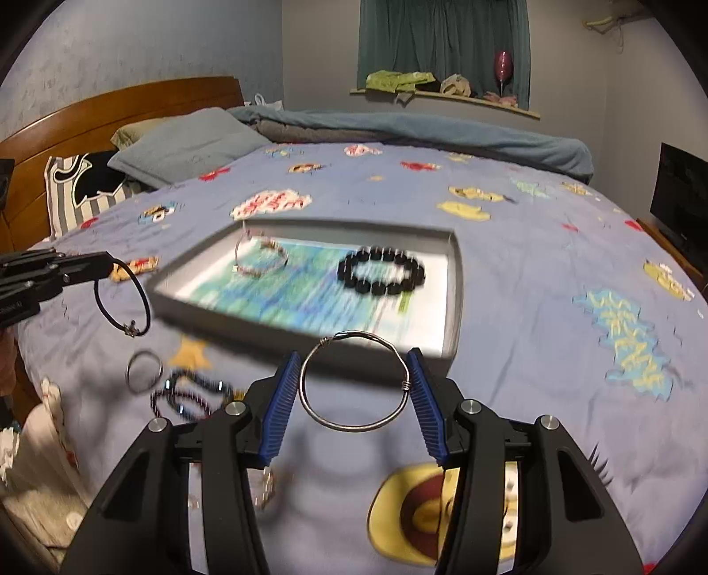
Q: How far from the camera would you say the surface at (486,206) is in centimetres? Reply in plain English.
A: 45.7 centimetres.
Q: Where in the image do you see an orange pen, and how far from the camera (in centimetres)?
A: I can't answer that: there isn't an orange pen in the photo.
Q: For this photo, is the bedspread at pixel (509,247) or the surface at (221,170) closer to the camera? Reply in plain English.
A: That would be the bedspread at pixel (509,247).
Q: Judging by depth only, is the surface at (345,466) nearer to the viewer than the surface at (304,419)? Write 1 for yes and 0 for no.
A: 1
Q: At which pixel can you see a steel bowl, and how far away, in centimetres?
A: There isn't a steel bowl in this view.
